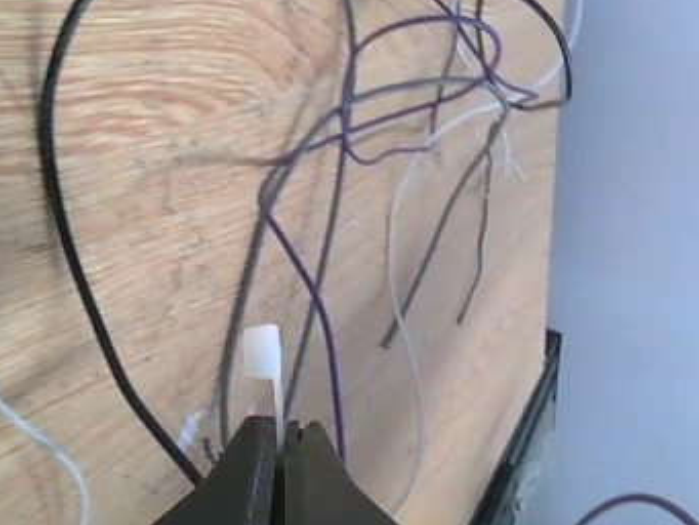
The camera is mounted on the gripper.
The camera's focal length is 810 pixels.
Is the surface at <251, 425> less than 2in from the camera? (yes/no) No
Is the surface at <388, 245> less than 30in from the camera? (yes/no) Yes
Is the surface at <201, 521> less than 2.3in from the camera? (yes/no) No
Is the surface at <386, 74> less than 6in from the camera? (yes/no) No
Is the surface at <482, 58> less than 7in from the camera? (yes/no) No
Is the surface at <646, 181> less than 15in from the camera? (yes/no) No
